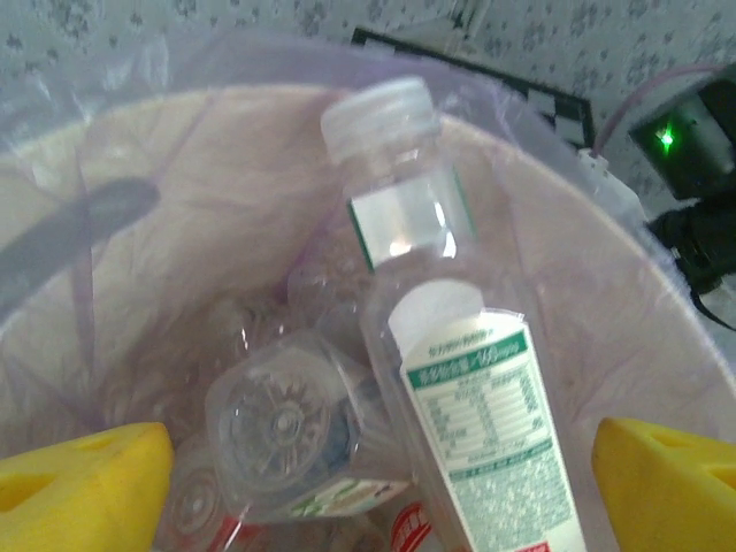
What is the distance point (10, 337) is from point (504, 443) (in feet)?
0.558

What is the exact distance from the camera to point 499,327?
144 mm

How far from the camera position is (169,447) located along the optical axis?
95 mm

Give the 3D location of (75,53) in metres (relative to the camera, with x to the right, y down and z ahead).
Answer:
(-0.314, -0.235, 0.469)

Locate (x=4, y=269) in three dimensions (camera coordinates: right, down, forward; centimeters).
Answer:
(-11.6, -0.2, 14.0)

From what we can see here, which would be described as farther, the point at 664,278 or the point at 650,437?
the point at 664,278

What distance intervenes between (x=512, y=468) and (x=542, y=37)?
0.761m

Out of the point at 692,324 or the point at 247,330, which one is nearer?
the point at 692,324

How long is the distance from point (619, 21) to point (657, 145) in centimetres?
46.5

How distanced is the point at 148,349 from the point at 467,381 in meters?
0.187

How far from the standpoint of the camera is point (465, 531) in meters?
0.158

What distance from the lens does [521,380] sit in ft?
0.482

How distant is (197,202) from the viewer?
0.622 ft

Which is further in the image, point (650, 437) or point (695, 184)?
point (695, 184)

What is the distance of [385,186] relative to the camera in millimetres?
154

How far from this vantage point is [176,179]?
17.1 centimetres

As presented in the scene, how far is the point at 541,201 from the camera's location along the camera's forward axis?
18.1 centimetres

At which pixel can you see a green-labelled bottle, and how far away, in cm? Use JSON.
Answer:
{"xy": [459, 380], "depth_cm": 14.5}
